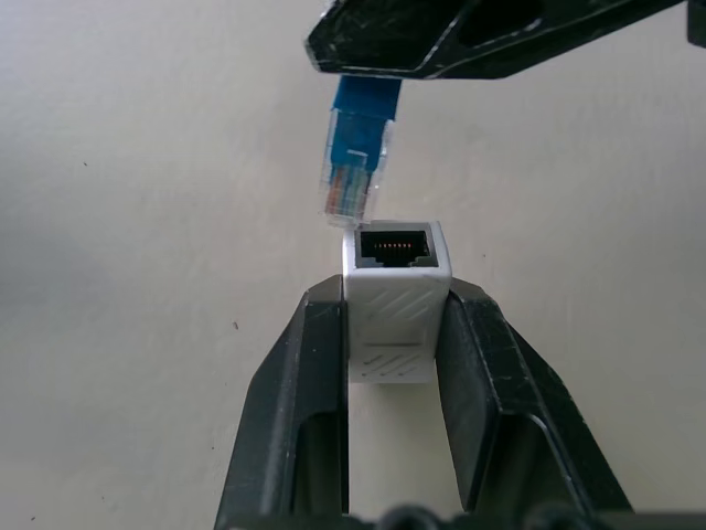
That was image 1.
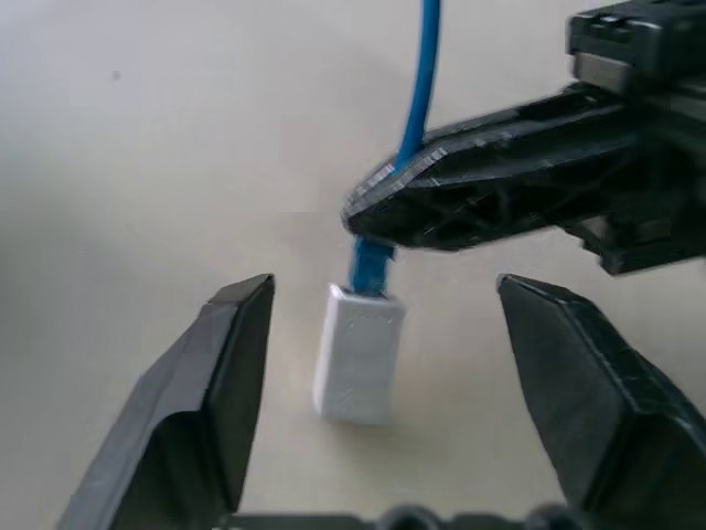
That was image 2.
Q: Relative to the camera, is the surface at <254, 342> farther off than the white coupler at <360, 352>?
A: No.
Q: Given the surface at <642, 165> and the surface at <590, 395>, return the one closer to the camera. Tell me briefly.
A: The surface at <590, 395> is nearer.
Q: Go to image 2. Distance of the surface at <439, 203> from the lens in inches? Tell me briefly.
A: Depth: 4.2 inches.
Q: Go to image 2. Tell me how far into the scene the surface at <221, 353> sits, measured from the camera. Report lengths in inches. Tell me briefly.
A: I'd estimate 2.7 inches.
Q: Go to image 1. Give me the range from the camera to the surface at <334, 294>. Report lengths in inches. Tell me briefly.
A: Approximately 3.4 inches.
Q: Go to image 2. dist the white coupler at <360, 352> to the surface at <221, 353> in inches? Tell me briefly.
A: 2.8 inches or so.
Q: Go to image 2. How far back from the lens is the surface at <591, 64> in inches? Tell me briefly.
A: It's 4.2 inches away.
